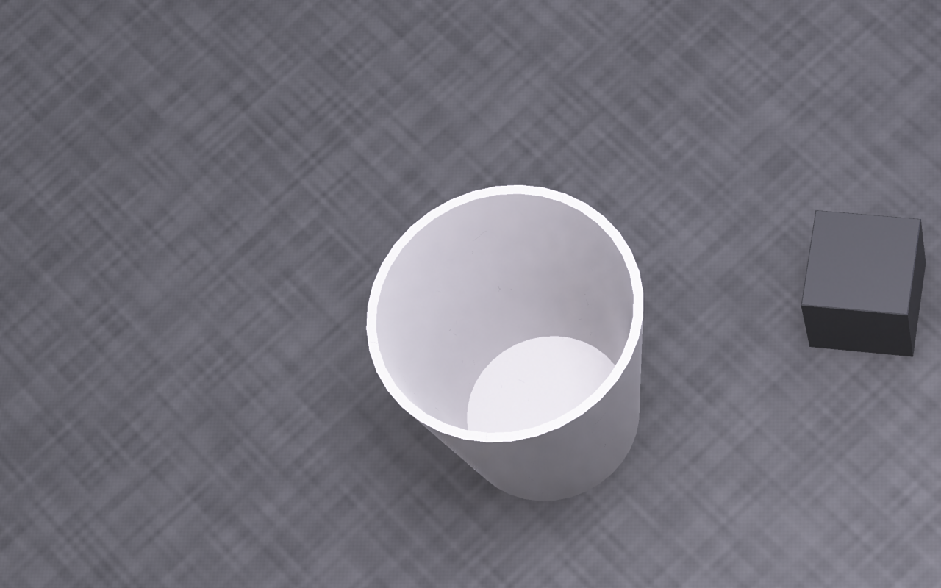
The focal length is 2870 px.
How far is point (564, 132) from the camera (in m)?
1.013
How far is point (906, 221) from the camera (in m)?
0.936
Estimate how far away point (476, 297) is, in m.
0.949
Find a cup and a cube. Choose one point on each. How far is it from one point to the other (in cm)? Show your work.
Cup: pixel (515, 337), depth: about 97.5 cm
Cube: pixel (864, 283), depth: about 93.0 cm
Difference across the image: about 11.4 cm
Depth difference = 97.5 - 93.0 = 4.5 cm
Straight-line distance = sqrt(difference across the image^2 + depth difference^2) = sqrt(11.4^2 + 4.5^2) = 12.3 cm
